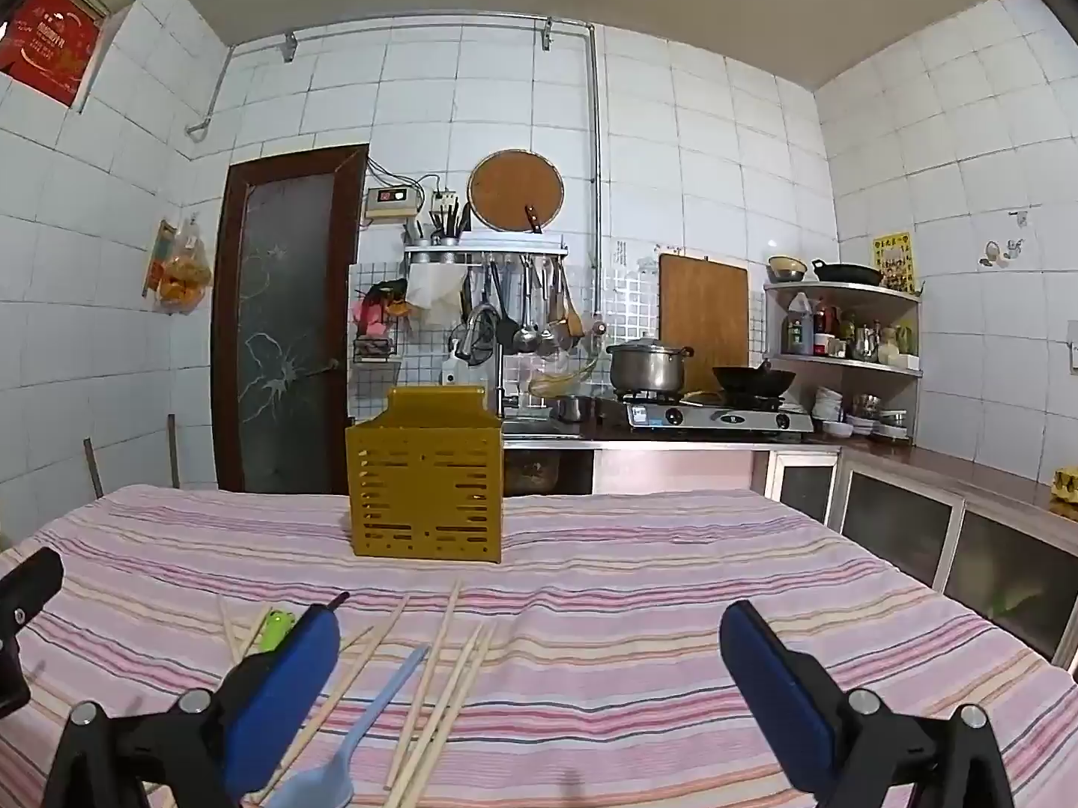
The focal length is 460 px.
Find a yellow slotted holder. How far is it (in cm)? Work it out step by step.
Pixel: (422, 466)
Endpoints: (348, 474), (502, 474)
Size in pixels = 502 - 348 = 154 px
Physical size ≈ 15.1 cm
Distance = focal length * physical size / size in pixels = 460 * 15.1 / 154 = 45.1 cm
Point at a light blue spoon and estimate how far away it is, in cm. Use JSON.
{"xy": [319, 794], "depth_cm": 15.6}
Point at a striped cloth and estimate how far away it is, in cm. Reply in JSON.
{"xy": [610, 797], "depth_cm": 16.9}
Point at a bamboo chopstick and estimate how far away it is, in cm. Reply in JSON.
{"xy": [440, 641], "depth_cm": 29.8}
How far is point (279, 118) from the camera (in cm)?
135.0
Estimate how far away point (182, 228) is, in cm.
136.5
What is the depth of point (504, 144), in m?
1.52
